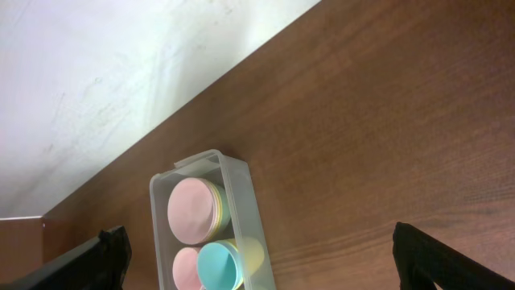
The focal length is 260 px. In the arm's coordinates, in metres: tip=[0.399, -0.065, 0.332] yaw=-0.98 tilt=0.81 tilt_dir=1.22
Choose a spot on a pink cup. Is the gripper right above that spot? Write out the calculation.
Pink cup: at (187, 276)
Going straight down, the gripper lands at: (378, 208)
Error right in the picture ≈ -0.298 m
Error up in the picture ≈ -0.119 m
Picture right, in the arm's axes = (cos(yaw), sin(yaw)) = (cos(-0.98), sin(-0.98)) = (0.557, -0.830)
Picture up, in the arm's axes = (-sin(yaw), cos(yaw)) = (0.830, 0.557)
Move = error right × picture right + error up × picture up = -0.298 × (0.557, -0.830) + (-0.119) × (0.830, 0.557) = (-0.265, 0.181) m
Goal = tip + move = (0.399, -0.065) + (-0.265, 0.181) = (0.134, 0.116) m
Distance to move = √((-0.265)² + 0.181²) = 0.321 m
Lined up (within 0.02 m)? 0.321 ≥ 0.02, so no
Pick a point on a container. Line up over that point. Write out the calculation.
Container: at (210, 165)
Going straight down, the gripper lands at: (378, 208)
Error right in the picture ≈ -0.280 m
Error up in the picture ≈ 0.073 m
Picture right, in the arm's axes = (cos(yaw), sin(yaw)) = (cos(-0.98), sin(-0.98)) = (0.557, -0.830)
Picture up, in the arm's axes = (-sin(yaw), cos(yaw)) = (0.830, 0.557)
Move = error right × picture right + error up × picture up = -0.280 × (0.557, -0.830) + 0.073 × (0.830, 0.557) = (-0.095, 0.273) m
Goal = tip + move = (0.399, -0.065) + (-0.095, 0.273) = (0.304, 0.208) m
Distance to move = √((-0.095)² + 0.273²) = 0.289 m
Already lined up (within 0.02 m)? 0.289 ≥ 0.02, so no
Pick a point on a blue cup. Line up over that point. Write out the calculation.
Blue cup: at (219, 262)
Going straight down, the gripper lands at: (378, 208)
Error right in the picture ≈ -0.217 m
Error up in the picture ≈ -0.083 m
Picture right, in the arm's axes = (cos(yaw), sin(yaw)) = (cos(-0.98), sin(-0.98)) = (0.557, -0.830)
Picture up, in the arm's axes = (-sin(yaw), cos(yaw)) = (0.830, 0.557)
Move = error right × picture right + error up × picture up = -0.217 × (0.557, -0.830) + (-0.083) × (0.830, 0.557) = (-0.190, 0.134) m
Goal = tip + move = (0.399, -0.065) + (-0.190, 0.134) = (0.209, 0.069) m
Distance to move = √((-0.190)² + 0.134²) = 0.232 m
Already lined up (within 0.02 m)? 0.232 ≥ 0.02, so no
